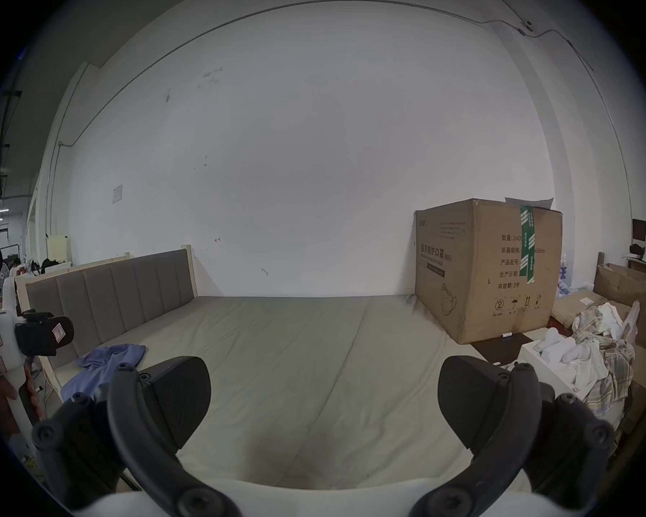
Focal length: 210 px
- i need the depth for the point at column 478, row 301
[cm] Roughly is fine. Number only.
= 55
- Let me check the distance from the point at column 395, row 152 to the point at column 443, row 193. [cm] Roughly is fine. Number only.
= 38
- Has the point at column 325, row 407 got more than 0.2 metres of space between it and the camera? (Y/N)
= Y
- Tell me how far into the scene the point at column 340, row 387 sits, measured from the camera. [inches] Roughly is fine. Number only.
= 18
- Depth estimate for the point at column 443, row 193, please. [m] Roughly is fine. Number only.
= 1.07
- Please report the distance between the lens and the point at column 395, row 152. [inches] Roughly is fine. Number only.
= 42
